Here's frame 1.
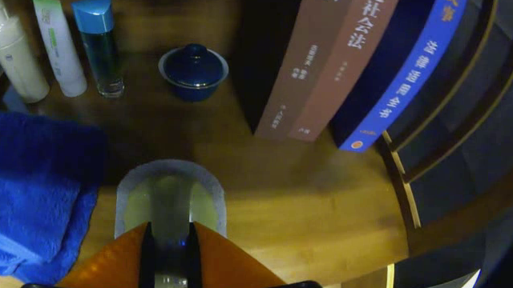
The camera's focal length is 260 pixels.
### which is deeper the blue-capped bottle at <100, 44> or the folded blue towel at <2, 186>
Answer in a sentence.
It would be the blue-capped bottle.

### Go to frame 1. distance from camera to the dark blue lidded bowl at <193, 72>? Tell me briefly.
About 25 cm.

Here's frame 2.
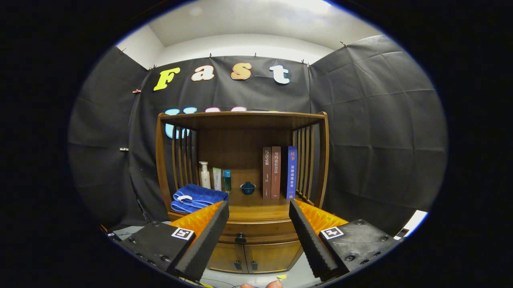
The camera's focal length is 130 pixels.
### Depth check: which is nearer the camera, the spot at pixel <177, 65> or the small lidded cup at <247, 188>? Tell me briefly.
the small lidded cup at <247, 188>

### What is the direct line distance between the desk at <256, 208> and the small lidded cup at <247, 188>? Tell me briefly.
14 cm

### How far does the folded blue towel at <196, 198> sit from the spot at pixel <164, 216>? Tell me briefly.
roughly 116 cm

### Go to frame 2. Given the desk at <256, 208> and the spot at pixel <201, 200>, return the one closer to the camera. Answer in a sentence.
It's the spot at pixel <201, 200>.

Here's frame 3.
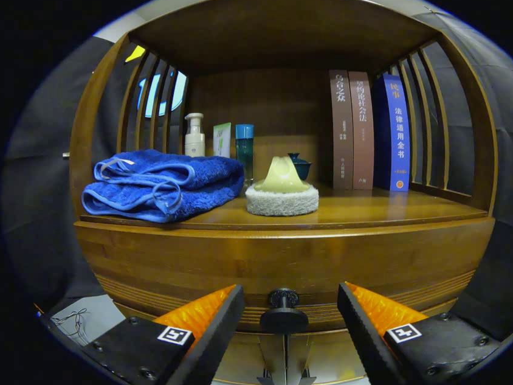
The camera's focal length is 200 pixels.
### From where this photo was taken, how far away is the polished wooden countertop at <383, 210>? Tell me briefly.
Roughly 17 cm from the viewpoint.

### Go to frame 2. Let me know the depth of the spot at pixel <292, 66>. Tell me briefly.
Estimated at 119 cm.

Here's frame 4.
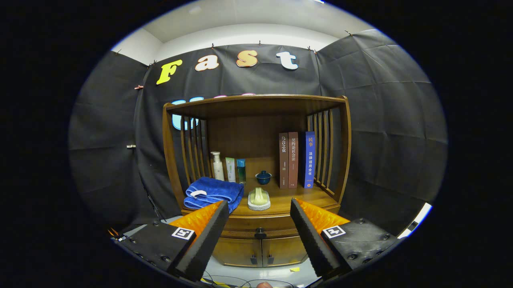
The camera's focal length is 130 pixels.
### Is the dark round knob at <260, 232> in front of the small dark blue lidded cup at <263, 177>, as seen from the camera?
Yes.

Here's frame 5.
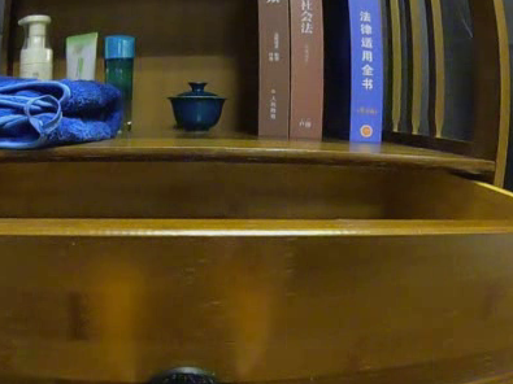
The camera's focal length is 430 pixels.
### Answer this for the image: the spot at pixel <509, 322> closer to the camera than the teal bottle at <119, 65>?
Yes.

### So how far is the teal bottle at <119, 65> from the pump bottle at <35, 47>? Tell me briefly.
Just about 12 cm.

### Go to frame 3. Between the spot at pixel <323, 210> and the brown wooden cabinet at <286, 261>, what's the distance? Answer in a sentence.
That's roughly 8 cm.

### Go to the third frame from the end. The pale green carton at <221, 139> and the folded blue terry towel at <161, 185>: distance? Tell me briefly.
Around 27 cm, point to point.

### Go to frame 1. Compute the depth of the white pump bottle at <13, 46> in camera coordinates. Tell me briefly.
Approximately 16 cm.

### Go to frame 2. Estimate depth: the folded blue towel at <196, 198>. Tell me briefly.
Somewhere near 41 cm.

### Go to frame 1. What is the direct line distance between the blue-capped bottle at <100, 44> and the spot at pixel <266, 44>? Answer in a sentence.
I get 17 cm.

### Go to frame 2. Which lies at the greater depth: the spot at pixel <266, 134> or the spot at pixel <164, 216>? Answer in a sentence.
The spot at pixel <164, 216> lies farther out.

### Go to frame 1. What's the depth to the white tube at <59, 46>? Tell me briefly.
Depth: 19 cm.

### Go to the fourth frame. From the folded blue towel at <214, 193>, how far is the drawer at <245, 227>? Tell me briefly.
Around 16 cm.

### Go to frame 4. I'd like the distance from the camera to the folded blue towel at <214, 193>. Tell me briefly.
Roughly 39 cm from the viewpoint.

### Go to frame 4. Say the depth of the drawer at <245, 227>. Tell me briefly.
34 cm, roughly.

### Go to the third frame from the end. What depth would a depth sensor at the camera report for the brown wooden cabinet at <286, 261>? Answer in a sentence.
That's 14 cm.

